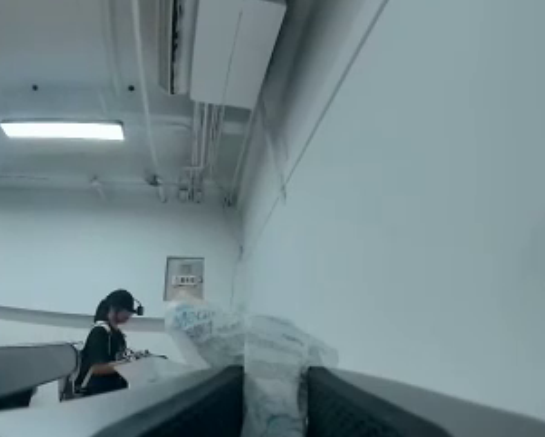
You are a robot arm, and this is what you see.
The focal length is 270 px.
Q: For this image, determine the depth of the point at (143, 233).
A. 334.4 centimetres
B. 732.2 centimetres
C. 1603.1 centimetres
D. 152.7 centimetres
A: A
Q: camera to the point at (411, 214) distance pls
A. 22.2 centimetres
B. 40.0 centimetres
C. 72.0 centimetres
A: C
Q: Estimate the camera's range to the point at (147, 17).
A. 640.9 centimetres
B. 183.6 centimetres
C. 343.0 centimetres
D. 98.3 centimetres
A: B
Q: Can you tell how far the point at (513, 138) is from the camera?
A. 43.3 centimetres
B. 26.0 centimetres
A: A
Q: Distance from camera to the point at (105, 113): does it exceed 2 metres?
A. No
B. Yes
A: B
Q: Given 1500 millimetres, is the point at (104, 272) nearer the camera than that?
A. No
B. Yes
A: A
